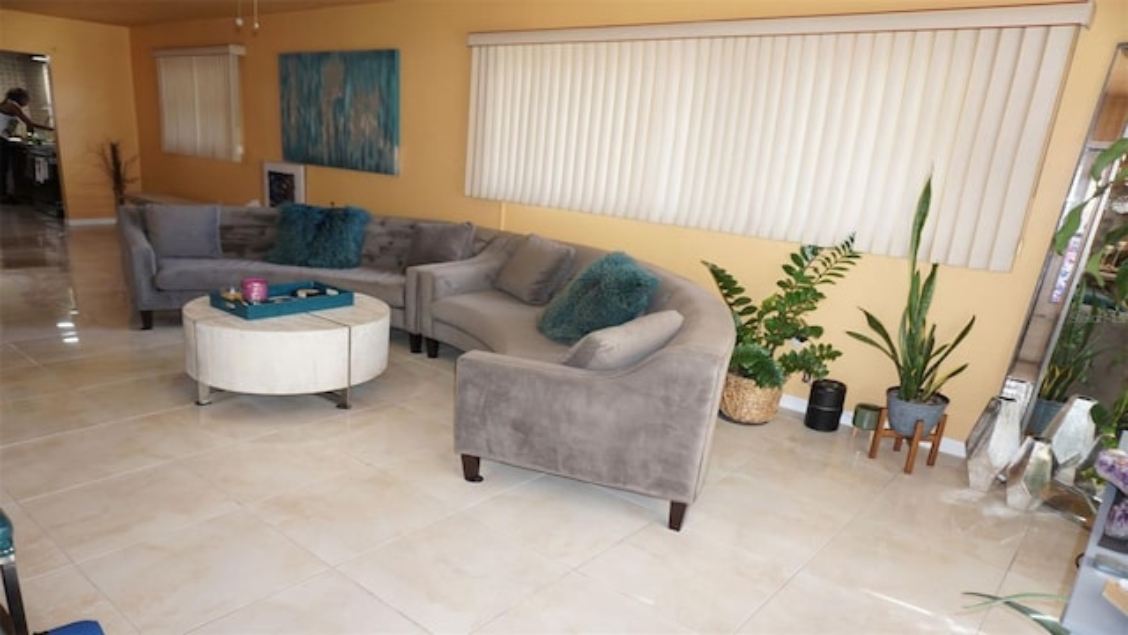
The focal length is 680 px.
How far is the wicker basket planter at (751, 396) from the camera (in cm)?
382.2
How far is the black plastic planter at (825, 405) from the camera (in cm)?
382.6
